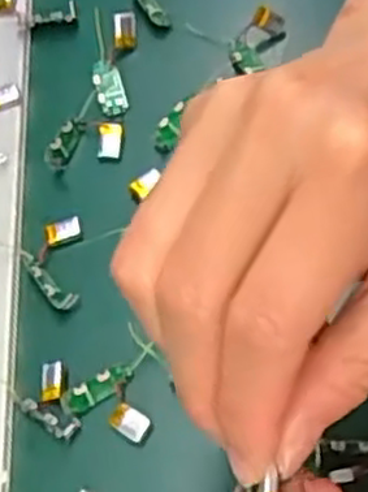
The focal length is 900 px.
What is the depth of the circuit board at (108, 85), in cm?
41.1
